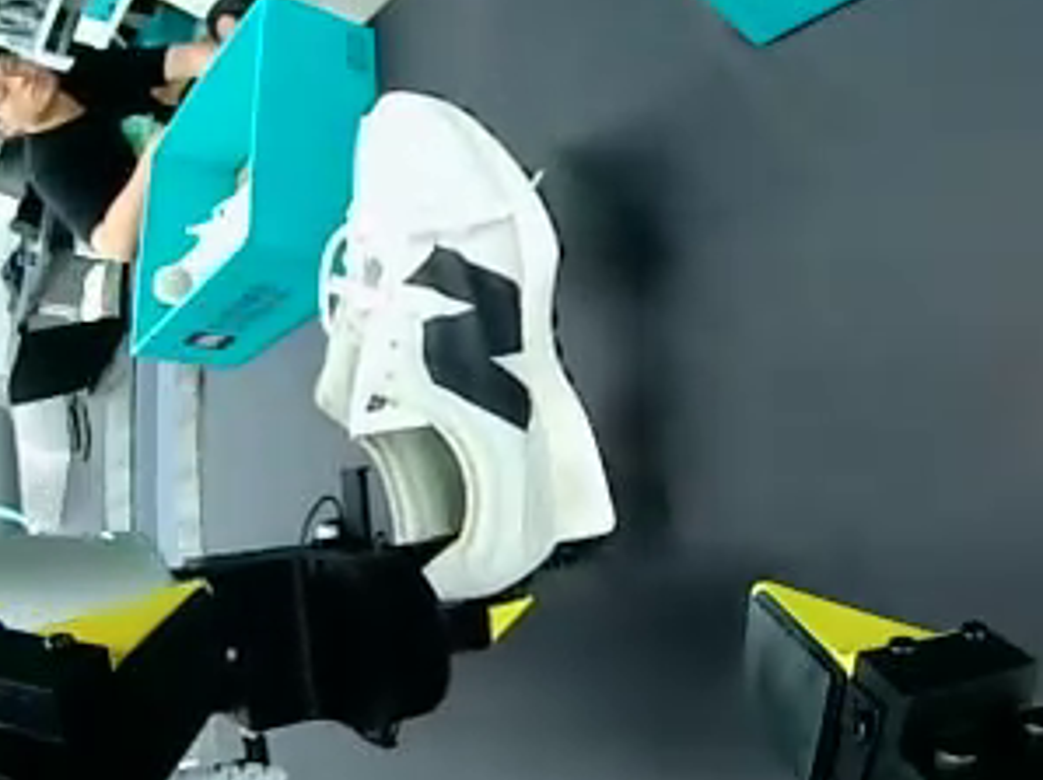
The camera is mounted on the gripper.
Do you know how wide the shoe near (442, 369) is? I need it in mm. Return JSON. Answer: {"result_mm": 122}
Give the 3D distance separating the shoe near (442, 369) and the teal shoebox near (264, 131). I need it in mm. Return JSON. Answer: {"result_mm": 389}
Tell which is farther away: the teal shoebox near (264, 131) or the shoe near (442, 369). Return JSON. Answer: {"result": "teal shoebox"}
